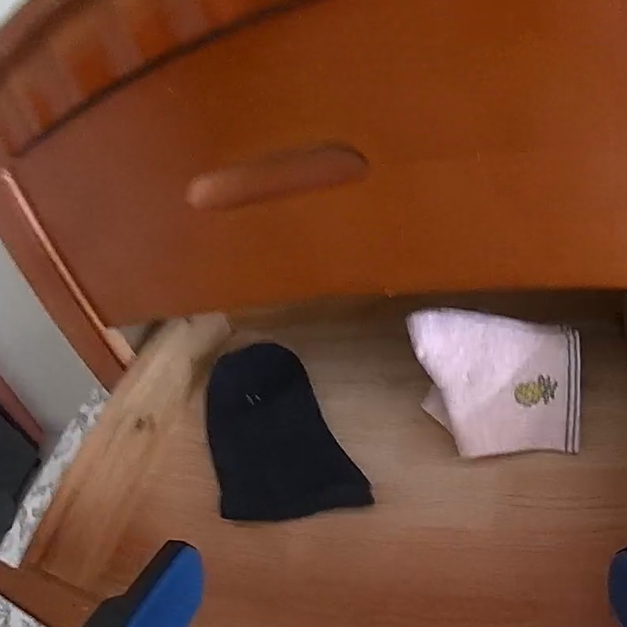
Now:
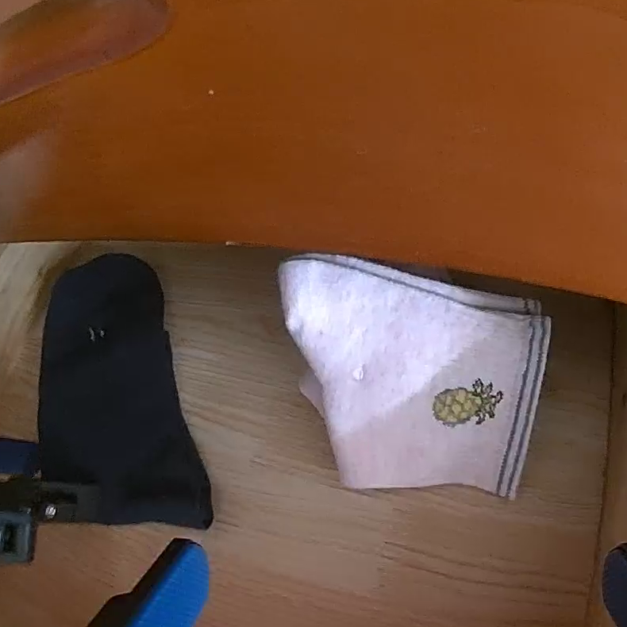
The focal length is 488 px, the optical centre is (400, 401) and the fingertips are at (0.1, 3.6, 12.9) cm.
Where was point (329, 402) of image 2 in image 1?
[448, 399]
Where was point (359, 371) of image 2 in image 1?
[465, 375]
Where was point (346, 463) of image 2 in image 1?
[463, 439]
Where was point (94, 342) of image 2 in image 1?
[251, 403]
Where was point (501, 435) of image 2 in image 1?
[561, 410]
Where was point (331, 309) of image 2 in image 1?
[444, 339]
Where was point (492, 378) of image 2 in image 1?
[549, 372]
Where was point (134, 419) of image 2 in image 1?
[300, 442]
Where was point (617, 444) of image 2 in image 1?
out of view
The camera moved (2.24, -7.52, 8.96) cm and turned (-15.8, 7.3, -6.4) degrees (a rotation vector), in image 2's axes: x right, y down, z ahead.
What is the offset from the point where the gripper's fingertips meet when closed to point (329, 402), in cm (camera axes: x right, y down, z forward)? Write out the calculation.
Same point in image 1: (448, 399)
Lens distortion: small
With the camera's turn undone = (448, 399) rotated by (15.8, -7.3, 6.4) degrees = (394, 263)
Disparity in y = 263 − 402 = -139 px
Pixels from centre = 263 − 401 = -138 px
Depth = (focal length × move down − pixels from centre × move ahead) / disparity = (488 × (-7.52) − (-138) × 8.96) / (-139) = (-3669.76 − (-1236.48)) / (-139) = -2433.28 / (-139) = 17.5 cm
Right of the camera = (x − centre x) × depth / focal length = (329 − 400) × 17.5 / 488 = -2.5 cm
Down from the camera = (y − centre y) × depth / focal length = (402 − 401) × 17.5 / 488 = 0.0 cm
From the fingertips = (right, down, depth) − fingertips = (-2.5, 0.0, 17.5) − (0.1, 3.6, 12.9) = (-2.6, -3.6, 4.6) cm
Between the fingers? no
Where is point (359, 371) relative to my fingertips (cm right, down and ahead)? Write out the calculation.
Same point in image 1: (465, 375)
Lens distortion: small
With the camera's turn undone = (465, 375) rotated by (15.8, -7.3, 6.4) degrees = (414, 240)
Disparity in y = 240 − 371 = -131 px
Pixels from centre = 240 − 401 = -161 px
Depth = (focal length × move down − pixels from centre × move ahead) / disparity = (488 × (-7.52) − (-161) × 8.96) / (-131) = (-3669.76 − (-1442.56)) / (-131) = -2227.2 / (-131) = 17.0 cm
Right of the camera = (x − centre x) × depth / focal length = (359 − 400) × 17.0 / 488 = -1.4 cm
Down from the camera = (y − centre y) × depth / focal length = (371 − 401) × 17.0 / 488 = -1.0 cm
From the fingertips = (right, down, depth) − fingertips = (-1.4, -1.0, 17.0) − (0.1, 3.6, 12.9) = (-1.5, -4.6, 4.1) cm
Between the fingers? no
